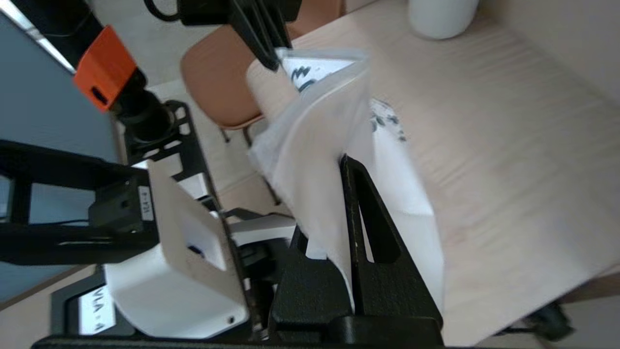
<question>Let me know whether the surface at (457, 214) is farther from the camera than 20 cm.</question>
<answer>Yep.</answer>
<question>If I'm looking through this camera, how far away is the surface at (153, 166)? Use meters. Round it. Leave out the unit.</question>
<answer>0.36</answer>
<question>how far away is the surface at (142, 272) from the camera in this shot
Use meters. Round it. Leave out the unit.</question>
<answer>0.29</answer>
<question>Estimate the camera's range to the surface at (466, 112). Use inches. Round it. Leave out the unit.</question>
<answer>15</answer>
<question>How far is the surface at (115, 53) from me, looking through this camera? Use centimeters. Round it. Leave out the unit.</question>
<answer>49</answer>
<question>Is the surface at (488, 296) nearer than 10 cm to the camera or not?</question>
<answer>Nope.</answer>
